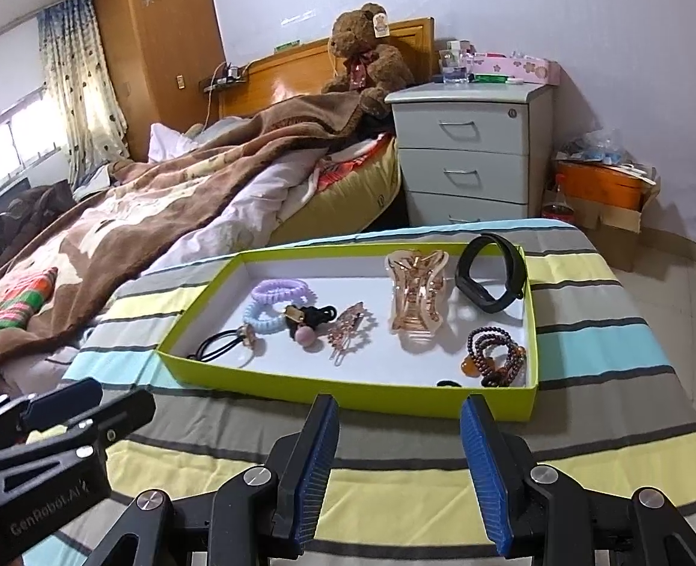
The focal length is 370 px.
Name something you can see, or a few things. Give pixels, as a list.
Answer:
- black band (489, 273)
- beaded bracelet (493, 357)
- lime-green tray (339, 387)

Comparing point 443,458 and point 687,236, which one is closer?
point 443,458

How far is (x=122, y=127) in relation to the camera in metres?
2.169

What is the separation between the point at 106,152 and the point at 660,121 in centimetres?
315.9

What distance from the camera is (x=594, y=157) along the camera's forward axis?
0.956 meters

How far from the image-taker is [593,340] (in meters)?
0.220

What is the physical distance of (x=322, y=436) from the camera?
9.4cm

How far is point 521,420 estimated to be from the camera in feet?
0.612

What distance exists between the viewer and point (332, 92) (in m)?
1.160

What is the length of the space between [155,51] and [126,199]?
1.138 m

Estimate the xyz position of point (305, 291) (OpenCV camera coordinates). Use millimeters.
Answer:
(-38, 7, 328)

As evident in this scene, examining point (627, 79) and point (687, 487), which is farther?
point (627, 79)

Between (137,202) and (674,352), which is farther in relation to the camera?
(137,202)

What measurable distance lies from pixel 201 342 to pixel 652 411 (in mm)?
357

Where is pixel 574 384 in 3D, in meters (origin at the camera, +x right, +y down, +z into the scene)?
(0.142, 0.063, 0.197)

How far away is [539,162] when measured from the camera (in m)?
0.934

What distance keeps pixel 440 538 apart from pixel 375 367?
126 millimetres

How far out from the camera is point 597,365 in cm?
20.2
